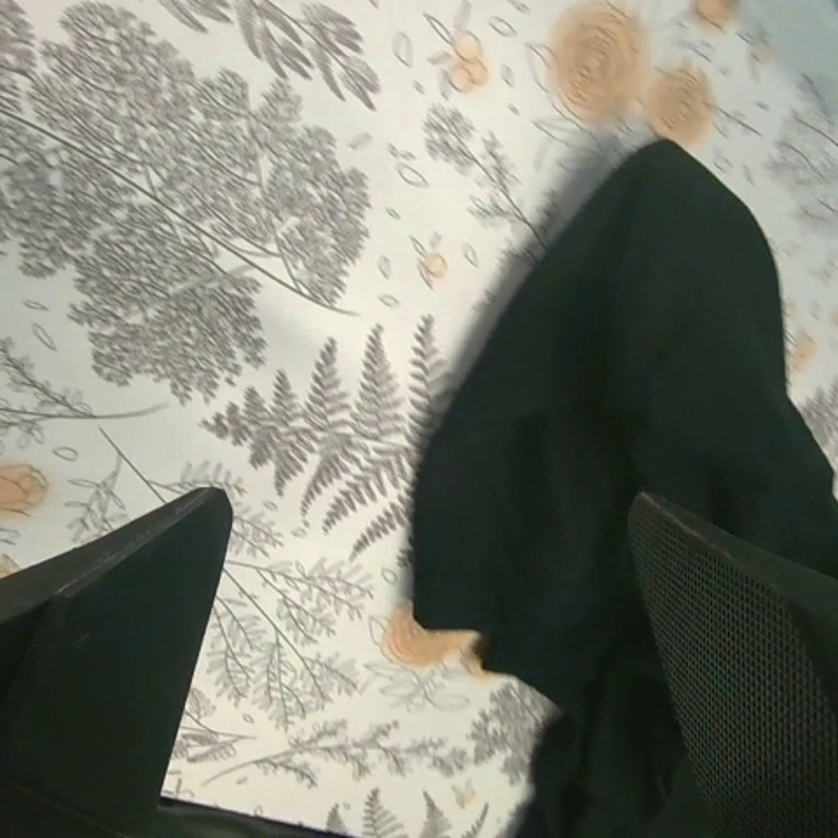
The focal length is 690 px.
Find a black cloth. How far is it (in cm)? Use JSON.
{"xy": [627, 376], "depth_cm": 23.3}
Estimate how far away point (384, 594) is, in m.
0.290
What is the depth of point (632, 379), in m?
0.233
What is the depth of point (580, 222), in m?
0.241
